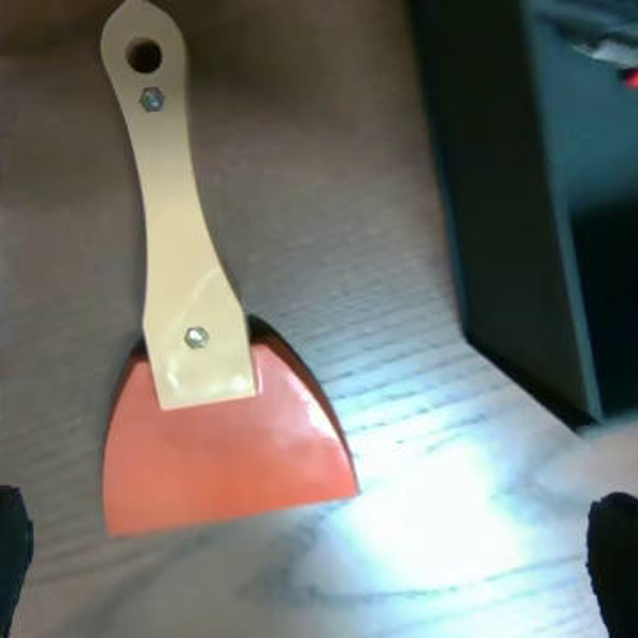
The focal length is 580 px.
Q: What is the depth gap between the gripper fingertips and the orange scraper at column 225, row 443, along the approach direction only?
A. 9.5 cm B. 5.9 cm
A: A
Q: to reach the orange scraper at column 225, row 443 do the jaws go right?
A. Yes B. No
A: B
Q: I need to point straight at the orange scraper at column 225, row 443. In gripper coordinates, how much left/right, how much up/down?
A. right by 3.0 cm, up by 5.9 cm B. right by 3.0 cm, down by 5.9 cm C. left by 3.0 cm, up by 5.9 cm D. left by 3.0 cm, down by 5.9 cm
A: D
